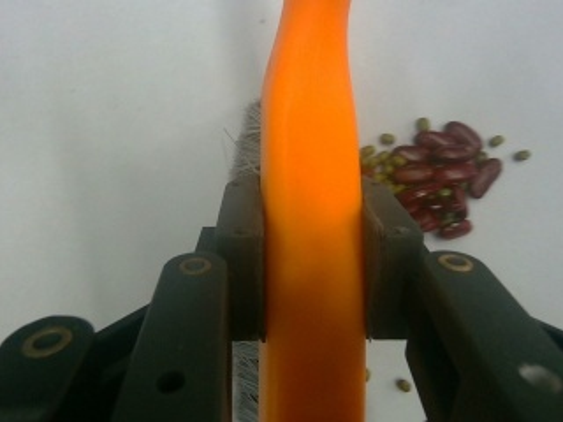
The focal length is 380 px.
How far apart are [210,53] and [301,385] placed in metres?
0.131

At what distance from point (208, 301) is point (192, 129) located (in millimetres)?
103

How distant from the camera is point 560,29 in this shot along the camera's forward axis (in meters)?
0.155

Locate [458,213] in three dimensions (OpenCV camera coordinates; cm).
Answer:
(6.6, 0.1, 14.4)

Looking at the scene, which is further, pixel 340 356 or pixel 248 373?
pixel 248 373

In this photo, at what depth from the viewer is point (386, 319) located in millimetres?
82

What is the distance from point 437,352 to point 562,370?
2.0cm

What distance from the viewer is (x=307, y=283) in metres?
0.083

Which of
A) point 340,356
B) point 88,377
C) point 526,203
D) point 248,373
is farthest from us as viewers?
point 526,203

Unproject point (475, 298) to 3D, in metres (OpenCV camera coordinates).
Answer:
(0.033, 0.015, 0.064)

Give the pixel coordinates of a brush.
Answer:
[310, 176]

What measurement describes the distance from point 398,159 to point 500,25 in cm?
7.1

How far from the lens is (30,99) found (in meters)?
0.155

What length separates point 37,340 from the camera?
0.059 metres

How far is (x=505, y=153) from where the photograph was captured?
5.86 inches

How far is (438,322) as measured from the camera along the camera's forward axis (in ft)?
0.212

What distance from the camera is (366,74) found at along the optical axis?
0.154 metres

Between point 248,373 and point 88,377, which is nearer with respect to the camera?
point 88,377
